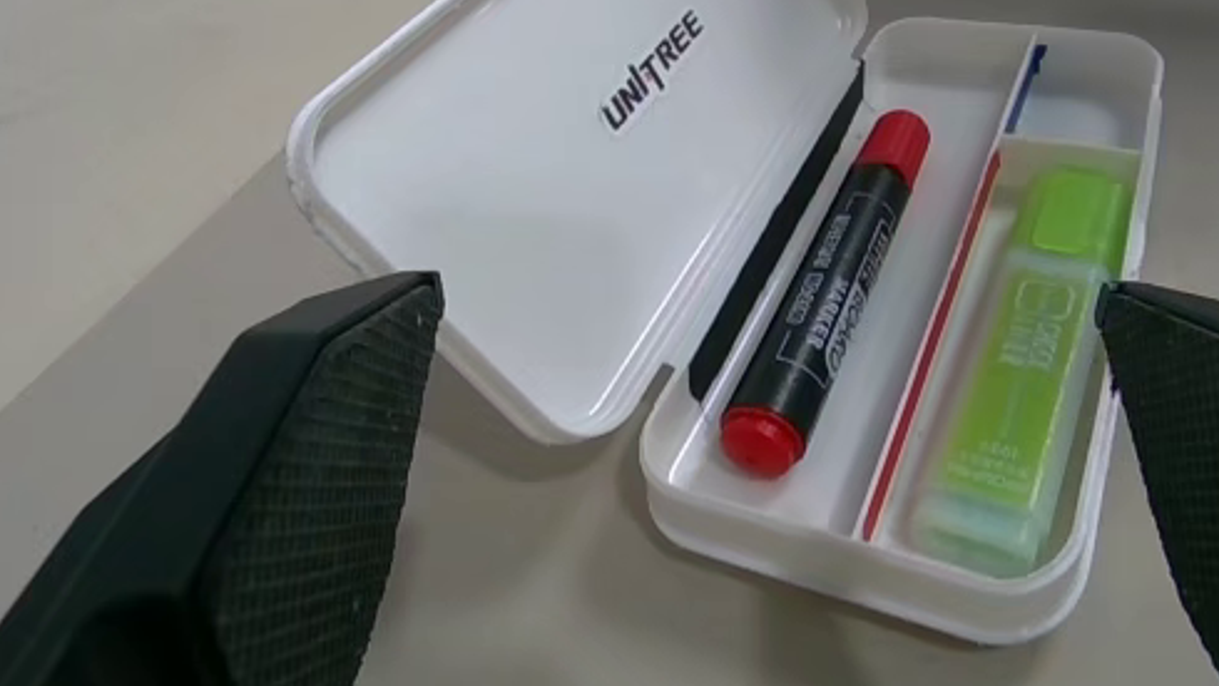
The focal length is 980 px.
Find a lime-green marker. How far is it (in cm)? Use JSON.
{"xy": [988, 498], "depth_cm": 18.2}
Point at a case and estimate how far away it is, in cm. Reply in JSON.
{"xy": [613, 132], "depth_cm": 22.2}
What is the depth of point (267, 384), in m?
0.07
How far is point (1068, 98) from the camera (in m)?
0.29
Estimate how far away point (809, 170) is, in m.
0.27
